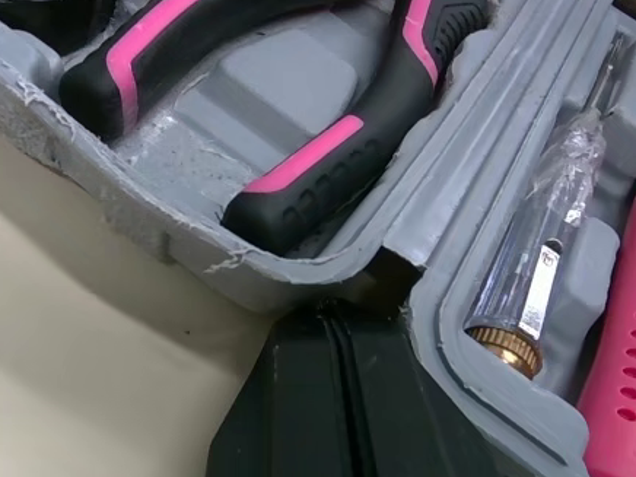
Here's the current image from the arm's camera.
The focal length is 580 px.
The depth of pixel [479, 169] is 10.9 cm.
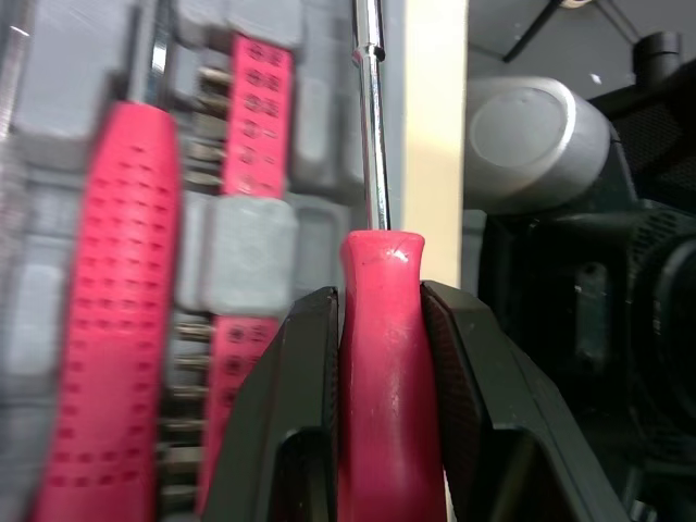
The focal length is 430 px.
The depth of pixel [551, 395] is 6.4 cm.
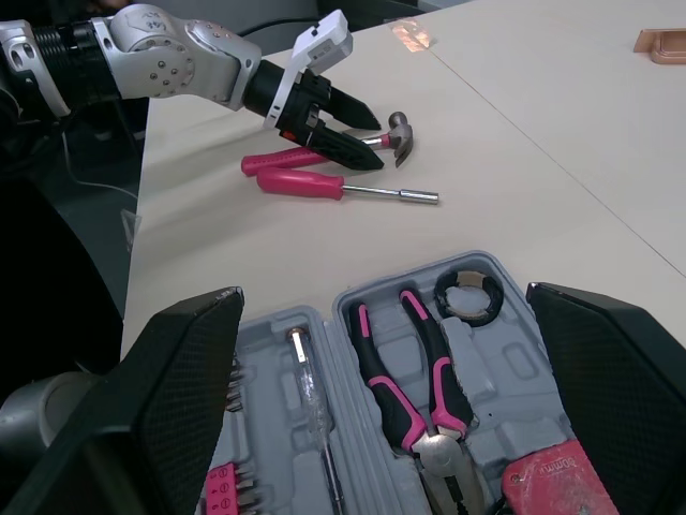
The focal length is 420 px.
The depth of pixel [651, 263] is 29.7 cm.
